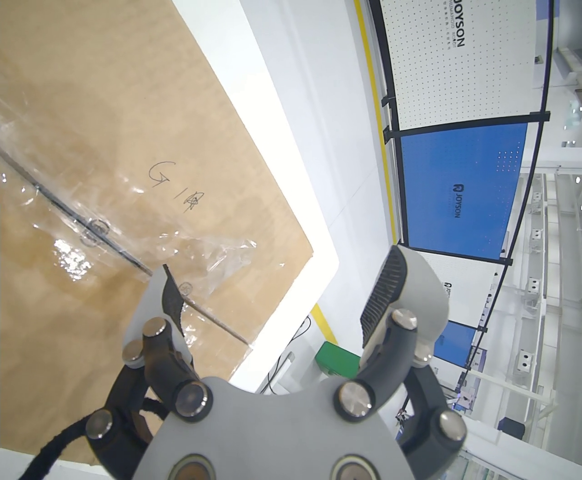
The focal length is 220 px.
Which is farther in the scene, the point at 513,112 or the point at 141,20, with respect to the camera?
the point at 513,112

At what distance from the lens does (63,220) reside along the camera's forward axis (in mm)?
105

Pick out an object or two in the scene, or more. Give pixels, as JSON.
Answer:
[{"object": "clear tape", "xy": [69, 260]}]

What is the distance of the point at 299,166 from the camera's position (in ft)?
1.419

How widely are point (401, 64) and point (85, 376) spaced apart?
2.477 metres

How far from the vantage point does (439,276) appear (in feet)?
9.589

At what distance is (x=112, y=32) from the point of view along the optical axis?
101mm

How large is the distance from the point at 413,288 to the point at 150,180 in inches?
5.86

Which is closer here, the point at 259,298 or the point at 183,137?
the point at 183,137

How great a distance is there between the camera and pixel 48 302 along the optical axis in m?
0.106

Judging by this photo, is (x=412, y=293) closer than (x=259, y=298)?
Yes

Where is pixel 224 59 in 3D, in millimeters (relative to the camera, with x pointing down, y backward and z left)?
(-268, -299, 87)

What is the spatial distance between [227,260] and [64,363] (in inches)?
4.26

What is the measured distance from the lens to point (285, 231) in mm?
215

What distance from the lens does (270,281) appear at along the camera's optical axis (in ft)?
0.692

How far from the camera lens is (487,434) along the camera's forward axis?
3492 millimetres

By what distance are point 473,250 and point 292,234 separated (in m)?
2.999

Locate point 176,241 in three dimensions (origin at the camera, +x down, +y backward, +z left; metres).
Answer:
(-0.001, -0.145, 0.072)
